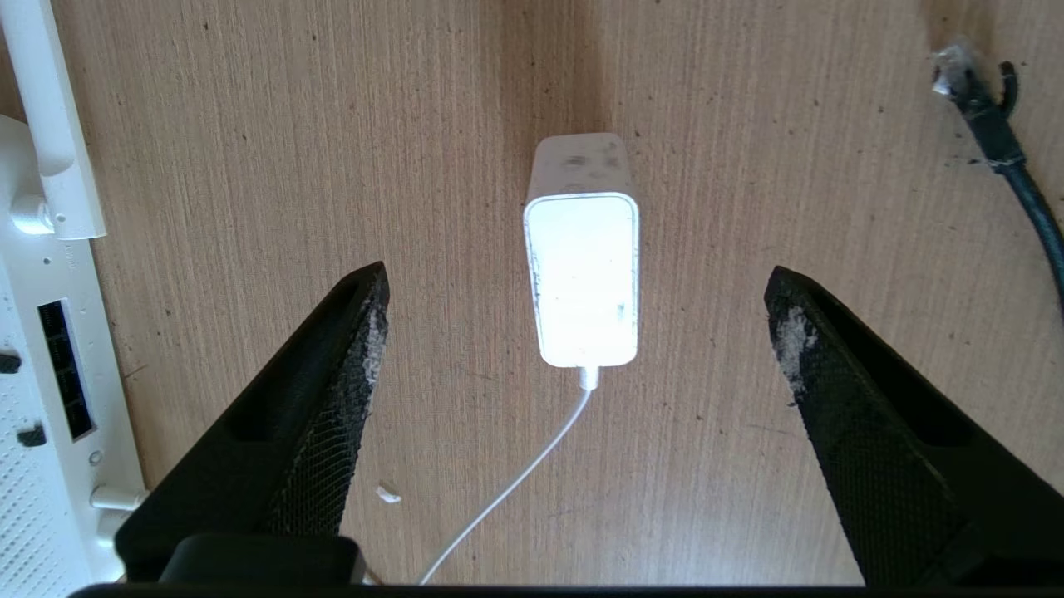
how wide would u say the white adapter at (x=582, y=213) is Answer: ~1.0 in
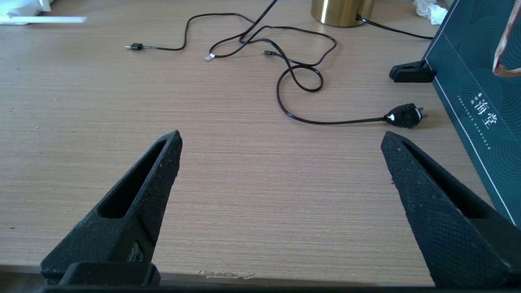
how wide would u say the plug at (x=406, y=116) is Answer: ~1.2 in
